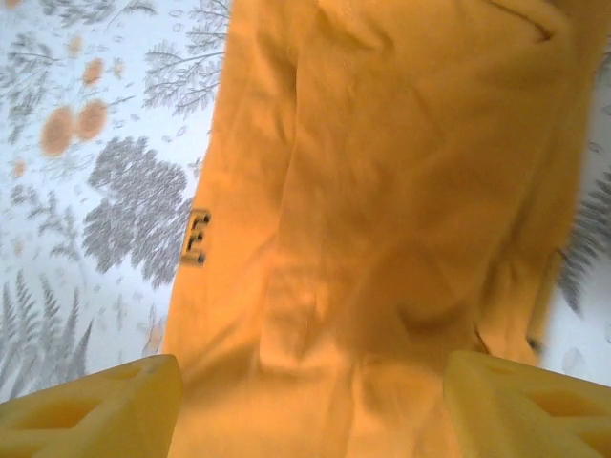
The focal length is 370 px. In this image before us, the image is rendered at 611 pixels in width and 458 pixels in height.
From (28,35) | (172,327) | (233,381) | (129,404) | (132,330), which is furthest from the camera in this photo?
(28,35)

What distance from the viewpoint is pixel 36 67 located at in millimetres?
311

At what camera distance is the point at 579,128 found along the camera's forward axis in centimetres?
13.2

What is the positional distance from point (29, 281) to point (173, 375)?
0.839 feet

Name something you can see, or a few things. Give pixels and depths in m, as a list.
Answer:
- small label [196,237]: 0.181 m

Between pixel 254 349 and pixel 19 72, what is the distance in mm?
341

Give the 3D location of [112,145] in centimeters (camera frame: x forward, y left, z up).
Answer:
(25.2, 13.4, 5.7)

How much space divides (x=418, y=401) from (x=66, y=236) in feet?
0.837

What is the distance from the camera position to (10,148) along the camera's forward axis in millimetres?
314

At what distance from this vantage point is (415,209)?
0.466 feet

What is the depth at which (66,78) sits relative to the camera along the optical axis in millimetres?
290

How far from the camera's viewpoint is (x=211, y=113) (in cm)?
21.6

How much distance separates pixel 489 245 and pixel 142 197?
19.7 centimetres

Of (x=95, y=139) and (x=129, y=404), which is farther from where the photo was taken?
(x=95, y=139)

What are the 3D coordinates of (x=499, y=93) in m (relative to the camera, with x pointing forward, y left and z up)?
(0.138, -0.071, 0.050)

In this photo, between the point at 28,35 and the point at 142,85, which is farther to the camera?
the point at 28,35

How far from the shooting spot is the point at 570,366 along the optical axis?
12.6 centimetres

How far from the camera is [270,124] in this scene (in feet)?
0.569
